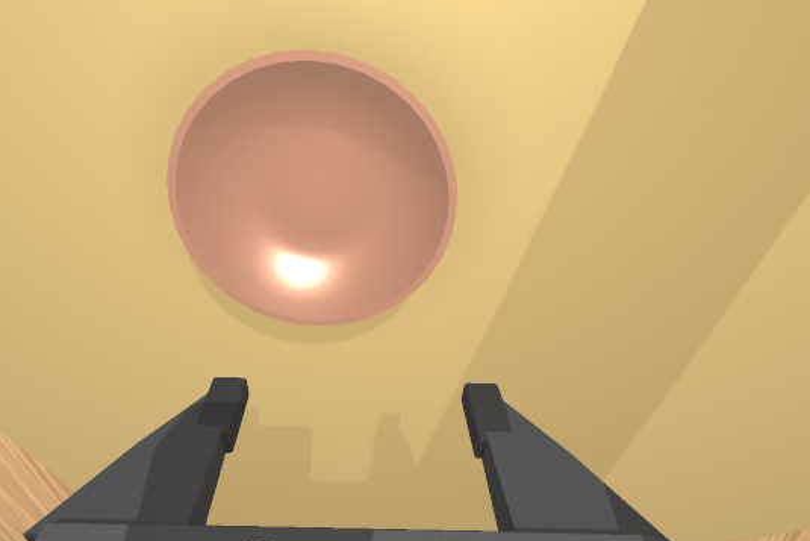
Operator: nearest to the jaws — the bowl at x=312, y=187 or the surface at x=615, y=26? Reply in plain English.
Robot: Of the two candidates, the bowl and the surface at x=615, y=26, the one nearest the TCP is the bowl.
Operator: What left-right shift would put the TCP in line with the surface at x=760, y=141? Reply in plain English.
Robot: The lateral offset of the surface at x=760, y=141 from the gripper fingertips is 6.3 in to the right.
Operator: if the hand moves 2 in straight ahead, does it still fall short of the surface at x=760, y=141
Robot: Yes
